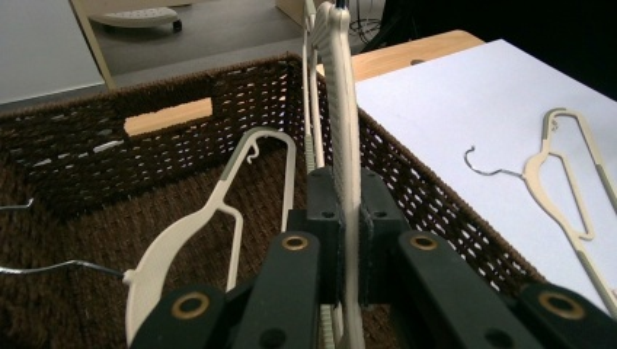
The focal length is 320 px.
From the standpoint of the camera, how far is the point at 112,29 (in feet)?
5.372

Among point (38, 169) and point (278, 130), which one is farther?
point (278, 130)

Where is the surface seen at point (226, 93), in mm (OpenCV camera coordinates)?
(-82, -80, 312)

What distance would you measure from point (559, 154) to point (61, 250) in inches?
24.54

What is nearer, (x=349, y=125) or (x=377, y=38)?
(x=349, y=125)

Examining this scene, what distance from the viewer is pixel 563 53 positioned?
0.960m

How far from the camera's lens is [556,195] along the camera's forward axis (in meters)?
0.411

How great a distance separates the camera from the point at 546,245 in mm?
357

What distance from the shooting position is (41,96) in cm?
114.2

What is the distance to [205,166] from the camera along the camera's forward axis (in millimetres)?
355

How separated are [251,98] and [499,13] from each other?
1207 mm

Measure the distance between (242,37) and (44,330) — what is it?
1.800 metres

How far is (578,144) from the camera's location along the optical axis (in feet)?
1.613

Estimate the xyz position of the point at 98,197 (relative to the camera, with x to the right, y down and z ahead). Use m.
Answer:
(-0.205, 0.022, 0.305)

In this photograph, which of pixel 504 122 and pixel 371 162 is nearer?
pixel 371 162

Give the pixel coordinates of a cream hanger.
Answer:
[342, 109]

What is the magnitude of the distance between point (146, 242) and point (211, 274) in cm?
7.1

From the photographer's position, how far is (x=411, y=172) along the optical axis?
244mm
